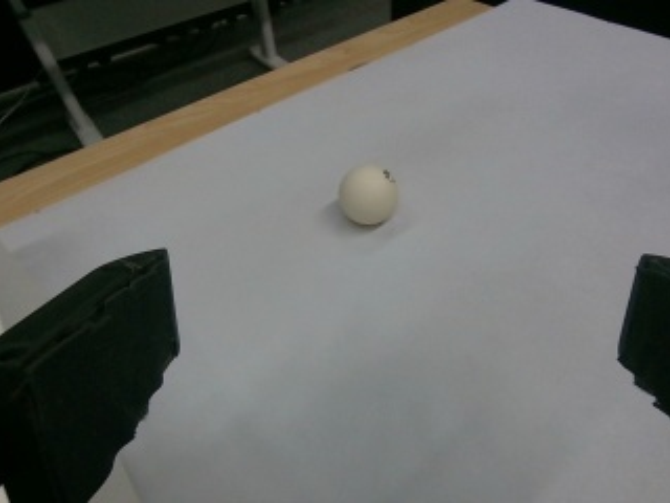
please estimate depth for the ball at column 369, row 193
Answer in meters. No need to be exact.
Looks like 0.29 meters.
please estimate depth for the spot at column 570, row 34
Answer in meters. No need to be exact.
Looks like 0.50 meters.
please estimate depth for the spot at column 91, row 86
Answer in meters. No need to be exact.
Looks like 1.93 meters.
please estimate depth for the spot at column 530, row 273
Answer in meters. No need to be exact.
Looks like 0.28 meters.
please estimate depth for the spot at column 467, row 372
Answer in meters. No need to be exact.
Looks like 0.24 meters.
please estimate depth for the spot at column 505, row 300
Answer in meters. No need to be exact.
Looks like 0.27 meters.
